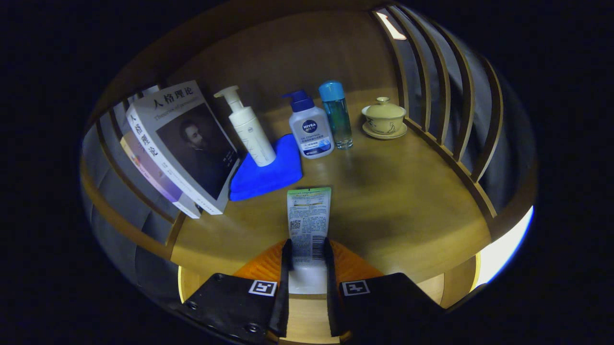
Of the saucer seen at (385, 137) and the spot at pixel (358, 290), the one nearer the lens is the spot at pixel (358, 290).
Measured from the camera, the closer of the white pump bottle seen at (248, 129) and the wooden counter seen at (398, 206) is the wooden counter.
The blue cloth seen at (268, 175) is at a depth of 24cm.
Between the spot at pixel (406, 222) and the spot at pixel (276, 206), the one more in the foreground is the spot at pixel (406, 222).
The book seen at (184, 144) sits 18cm from the camera.
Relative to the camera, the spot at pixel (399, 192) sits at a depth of 18cm.
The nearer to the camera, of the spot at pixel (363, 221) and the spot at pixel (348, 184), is the spot at pixel (363, 221).
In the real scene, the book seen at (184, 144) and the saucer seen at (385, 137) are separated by 33cm, point to point.
